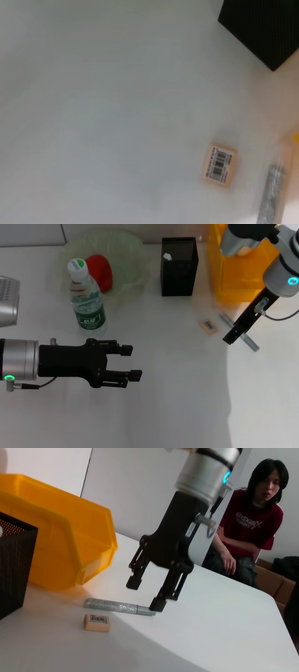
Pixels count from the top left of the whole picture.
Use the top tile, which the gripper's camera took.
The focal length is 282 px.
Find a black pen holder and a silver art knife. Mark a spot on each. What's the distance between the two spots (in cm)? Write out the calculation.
Black pen holder: at (261, 27), depth ~ 22.3 cm
Silver art knife: at (271, 195), depth ~ 22.7 cm
Difference in the image plane ~ 13.3 cm
Depth difference = 22.7 - 22.3 = 0.4 cm
Total distance = sqrt(difference in the image plane**2 + depth difference**2) = sqrt(13.3**2 + 0.4**2) = 13.3 cm
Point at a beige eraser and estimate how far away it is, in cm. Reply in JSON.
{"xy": [218, 165], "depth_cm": 23.0}
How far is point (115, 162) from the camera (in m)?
0.243
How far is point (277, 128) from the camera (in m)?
0.243
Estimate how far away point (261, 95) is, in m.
0.251
